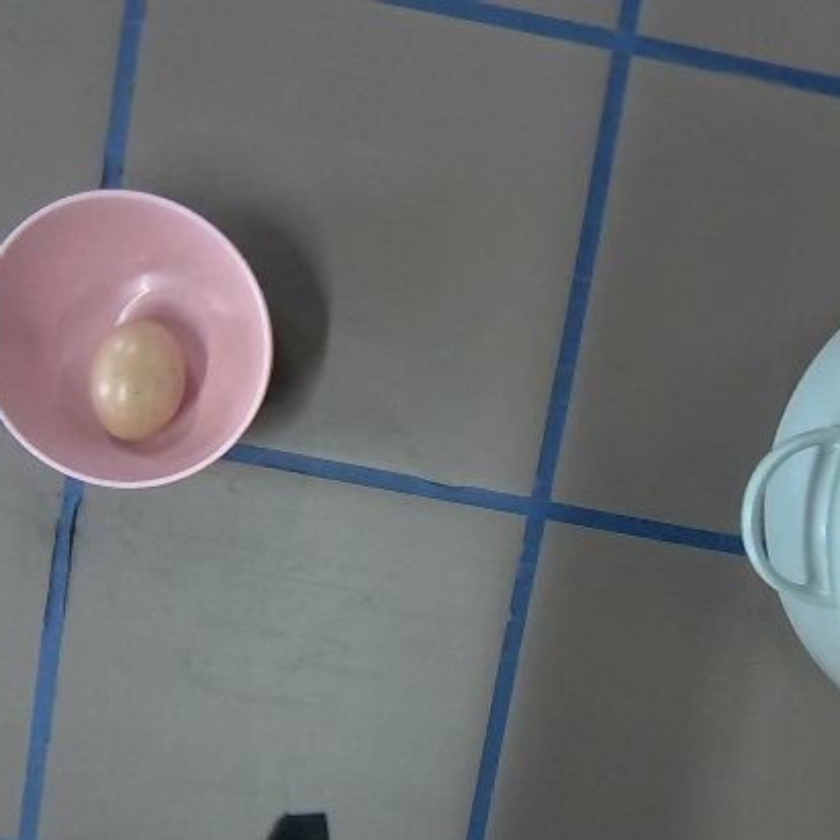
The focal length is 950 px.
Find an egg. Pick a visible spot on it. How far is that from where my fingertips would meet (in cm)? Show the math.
Where the fingertips would meet: at (610, 833), depth ≈ 16.0 cm
Egg: at (137, 366), depth ≈ 45.7 cm
Ahead = object depth - fingertip depth = 45.7 - 16.0 = 29.7 cm
Right of the fingertips ≈ -20.6 cm
Down from the fingertips ≈ -11.7 cm
Total distance = √(ahead² + right² + down²) = √(29.7² + (-20.6)² + (-11.7)²) = 38.0 cm
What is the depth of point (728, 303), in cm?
48.6
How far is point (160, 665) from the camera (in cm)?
50.5
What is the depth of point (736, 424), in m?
0.494
